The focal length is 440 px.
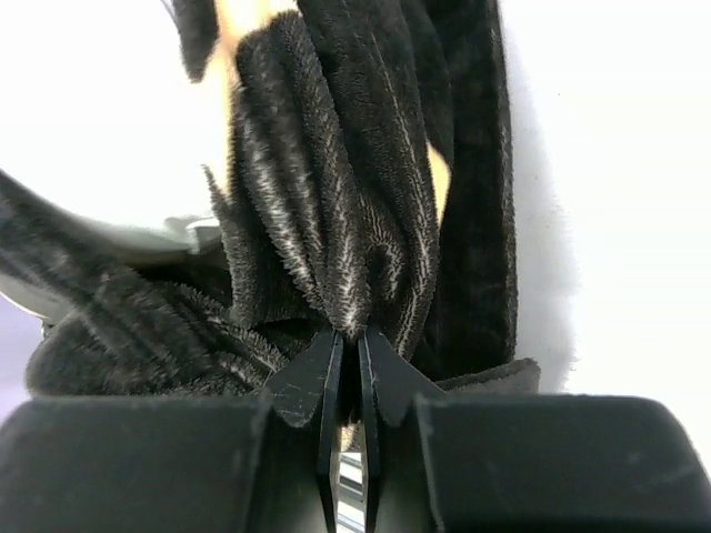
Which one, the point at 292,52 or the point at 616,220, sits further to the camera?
the point at 616,220

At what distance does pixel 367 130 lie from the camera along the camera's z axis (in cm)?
15.4

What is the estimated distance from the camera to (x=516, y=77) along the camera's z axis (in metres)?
0.22

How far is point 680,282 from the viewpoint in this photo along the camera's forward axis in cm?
18.0

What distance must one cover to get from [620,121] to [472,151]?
6.8cm

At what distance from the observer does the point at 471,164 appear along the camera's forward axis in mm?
232

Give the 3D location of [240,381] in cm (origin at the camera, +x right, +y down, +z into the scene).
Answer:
(-4.1, 4.2, 15.7)

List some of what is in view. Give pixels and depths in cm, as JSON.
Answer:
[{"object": "plush black pillowcase", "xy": [343, 222], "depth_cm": 13.0}]

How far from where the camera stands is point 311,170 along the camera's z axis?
134 millimetres

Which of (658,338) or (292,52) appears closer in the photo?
(292,52)

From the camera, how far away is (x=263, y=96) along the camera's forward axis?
0.13 m

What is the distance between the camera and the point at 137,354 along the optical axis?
16.4 centimetres

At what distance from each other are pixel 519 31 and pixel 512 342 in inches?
6.27

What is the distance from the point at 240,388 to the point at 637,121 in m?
0.20

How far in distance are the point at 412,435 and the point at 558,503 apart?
11 mm

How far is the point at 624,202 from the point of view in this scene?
0.632 feet

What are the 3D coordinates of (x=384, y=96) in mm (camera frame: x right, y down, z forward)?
(11, -60, 156)

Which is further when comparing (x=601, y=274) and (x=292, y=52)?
(x=601, y=274)
